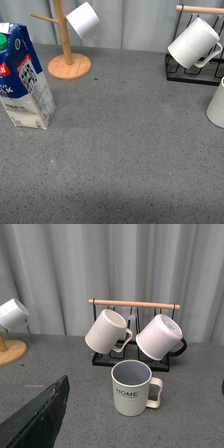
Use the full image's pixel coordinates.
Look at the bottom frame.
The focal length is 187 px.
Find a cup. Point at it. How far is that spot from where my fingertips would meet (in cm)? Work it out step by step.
Where the fingertips would meet: at (141, 380), depth ≈ 10.0 cm
Cup: at (131, 393), depth ≈ 36.3 cm
Ahead = object depth - fingertip depth = 36.3 - 10.0 = 26.3 cm
Right of the fingertips ≈ 0.1 cm
Down from the fingertips ≈ 8.6 cm
Total distance = sqrt(ahead^2 + right^2 + down^2) = sqrt(26.3^2 + 0.1^2 + 8.6^2) = 27.7 cm
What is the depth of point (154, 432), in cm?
37.4
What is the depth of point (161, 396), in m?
0.46
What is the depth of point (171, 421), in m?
0.40
